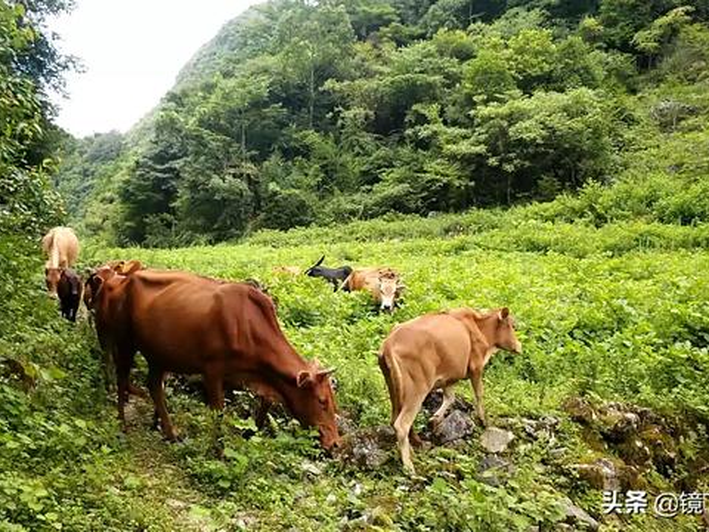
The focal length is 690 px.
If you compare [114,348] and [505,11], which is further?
[505,11]

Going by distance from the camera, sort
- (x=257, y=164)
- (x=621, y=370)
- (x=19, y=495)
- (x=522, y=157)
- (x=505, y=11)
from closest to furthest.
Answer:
(x=19, y=495), (x=621, y=370), (x=522, y=157), (x=257, y=164), (x=505, y=11)

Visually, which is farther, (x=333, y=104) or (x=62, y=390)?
(x=333, y=104)

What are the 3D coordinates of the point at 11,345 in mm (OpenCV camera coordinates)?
(-3663, 843, 7228)

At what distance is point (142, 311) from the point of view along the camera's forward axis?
22.3ft

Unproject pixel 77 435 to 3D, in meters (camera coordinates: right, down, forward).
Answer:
(-2.34, 1.43, 5.76)

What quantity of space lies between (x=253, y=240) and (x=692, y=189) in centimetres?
2384

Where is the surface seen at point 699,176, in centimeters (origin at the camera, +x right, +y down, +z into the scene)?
(1410, -366, 2920)

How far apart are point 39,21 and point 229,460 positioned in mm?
16467

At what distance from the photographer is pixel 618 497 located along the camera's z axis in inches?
258

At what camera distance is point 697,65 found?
45.2 meters

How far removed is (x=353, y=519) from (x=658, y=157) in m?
33.6

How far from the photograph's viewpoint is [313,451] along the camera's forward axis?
620 centimetres

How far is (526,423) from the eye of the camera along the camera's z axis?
733 cm

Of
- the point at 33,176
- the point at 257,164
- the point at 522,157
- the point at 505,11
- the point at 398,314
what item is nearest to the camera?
the point at 33,176

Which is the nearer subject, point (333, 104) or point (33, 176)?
point (33, 176)

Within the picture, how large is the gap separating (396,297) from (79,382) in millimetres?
6667

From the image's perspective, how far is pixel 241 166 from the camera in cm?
5111

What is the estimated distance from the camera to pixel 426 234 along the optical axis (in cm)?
3312

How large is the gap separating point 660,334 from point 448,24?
2398 inches

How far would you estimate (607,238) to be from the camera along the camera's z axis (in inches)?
846

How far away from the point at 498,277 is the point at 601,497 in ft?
28.8

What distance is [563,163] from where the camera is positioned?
36.6m
